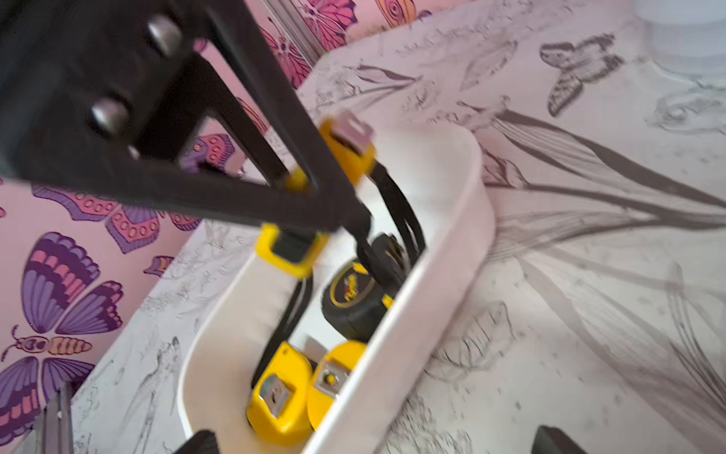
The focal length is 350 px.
Given the surface at (197, 423) and the surface at (36, 131), the farther one from the lens is the surface at (197, 423).
Given the surface at (228, 184) and the surface at (706, 292), the farther one from the lens is the surface at (706, 292).
Given the surface at (103, 56) and the surface at (1, 297), the farther one from the lens is the surface at (1, 297).
From the lens, the surface at (151, 14) is about 7.8 centimeters away.
